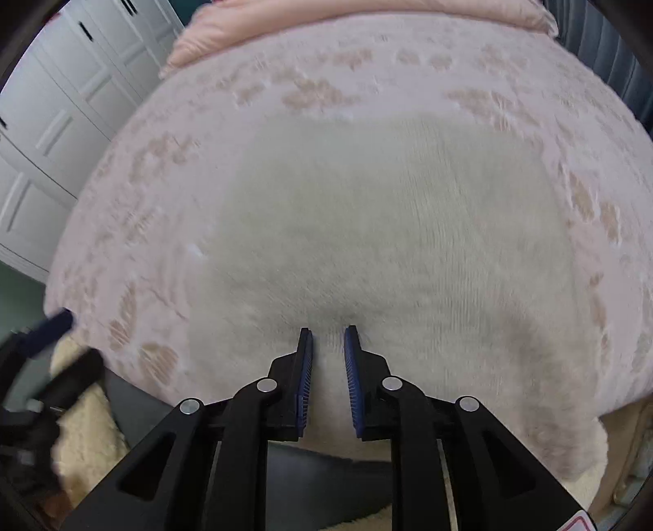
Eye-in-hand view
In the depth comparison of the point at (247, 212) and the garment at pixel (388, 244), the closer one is the garment at pixel (388, 244).
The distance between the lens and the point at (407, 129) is twenty-three centimetres.
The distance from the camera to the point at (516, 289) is fifteen centimetres.
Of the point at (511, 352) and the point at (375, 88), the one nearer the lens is the point at (511, 352).
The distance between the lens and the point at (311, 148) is twenty-five centimetres.
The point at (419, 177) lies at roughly twenty-one centimetres from the camera.
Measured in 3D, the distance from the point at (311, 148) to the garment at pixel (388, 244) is fourteen centimetres.
